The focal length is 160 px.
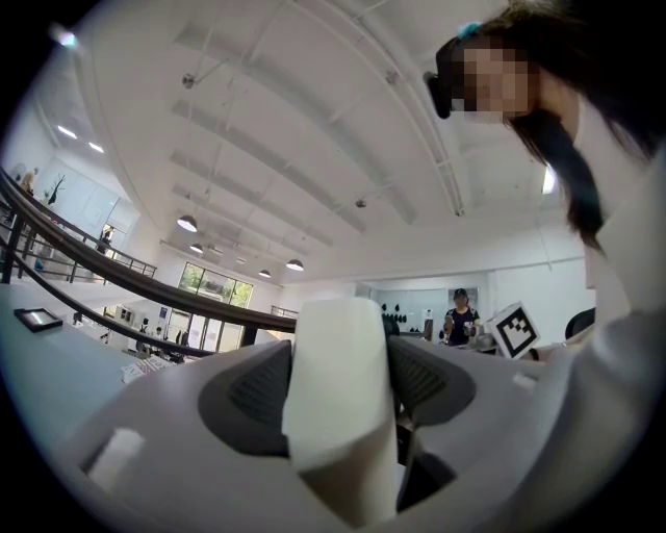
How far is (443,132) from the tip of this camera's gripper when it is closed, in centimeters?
260.8

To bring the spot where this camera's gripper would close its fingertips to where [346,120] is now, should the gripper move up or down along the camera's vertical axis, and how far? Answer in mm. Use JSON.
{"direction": "up", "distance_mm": 2189}

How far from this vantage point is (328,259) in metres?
5.215

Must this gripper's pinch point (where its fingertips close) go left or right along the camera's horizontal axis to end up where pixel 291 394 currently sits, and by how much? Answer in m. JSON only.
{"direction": "left", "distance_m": 0.032}

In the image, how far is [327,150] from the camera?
2.427 metres

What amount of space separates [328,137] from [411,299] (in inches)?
186.32

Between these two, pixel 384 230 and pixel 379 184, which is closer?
pixel 379 184

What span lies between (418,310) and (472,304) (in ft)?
5.133

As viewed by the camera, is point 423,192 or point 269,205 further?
point 269,205

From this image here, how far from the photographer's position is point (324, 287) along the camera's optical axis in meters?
5.249

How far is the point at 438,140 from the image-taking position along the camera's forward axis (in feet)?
4.908

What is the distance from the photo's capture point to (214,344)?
493.0cm

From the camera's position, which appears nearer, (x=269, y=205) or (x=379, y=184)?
(x=379, y=184)

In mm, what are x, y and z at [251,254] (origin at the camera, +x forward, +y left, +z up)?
(5791, 3401, 355)

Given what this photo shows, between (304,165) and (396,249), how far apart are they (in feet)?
9.116

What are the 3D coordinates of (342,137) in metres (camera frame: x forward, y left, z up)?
(2.082, -0.102, 1.988)

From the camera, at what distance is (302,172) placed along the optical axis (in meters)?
3.016

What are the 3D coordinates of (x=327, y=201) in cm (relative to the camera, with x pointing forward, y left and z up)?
(362.4, 22.1, 150.1)

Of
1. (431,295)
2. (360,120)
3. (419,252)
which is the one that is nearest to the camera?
(360,120)

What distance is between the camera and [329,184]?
10.573 ft

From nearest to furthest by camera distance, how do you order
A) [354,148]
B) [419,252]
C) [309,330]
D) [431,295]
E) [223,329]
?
[309,330], [354,148], [419,252], [431,295], [223,329]

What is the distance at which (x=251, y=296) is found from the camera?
5.911 meters

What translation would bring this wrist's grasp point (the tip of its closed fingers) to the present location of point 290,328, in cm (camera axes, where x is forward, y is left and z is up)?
(63.9, 24.1, -28.0)

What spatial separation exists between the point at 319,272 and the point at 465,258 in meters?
4.125

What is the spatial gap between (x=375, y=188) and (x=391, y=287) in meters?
3.252

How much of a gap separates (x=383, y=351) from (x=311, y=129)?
2.837 meters

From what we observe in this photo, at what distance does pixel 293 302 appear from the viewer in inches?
239.65
